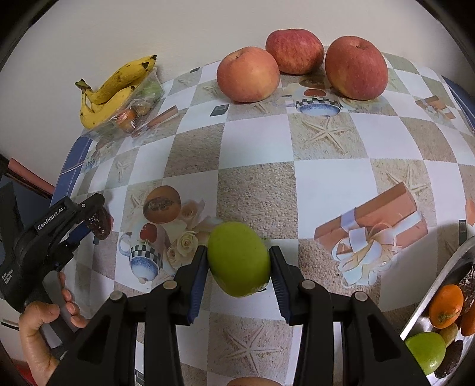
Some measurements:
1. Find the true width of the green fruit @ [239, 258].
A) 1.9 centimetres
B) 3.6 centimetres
B
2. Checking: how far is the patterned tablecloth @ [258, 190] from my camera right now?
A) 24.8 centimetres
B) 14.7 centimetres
B
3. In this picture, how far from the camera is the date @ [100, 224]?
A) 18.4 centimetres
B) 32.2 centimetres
A
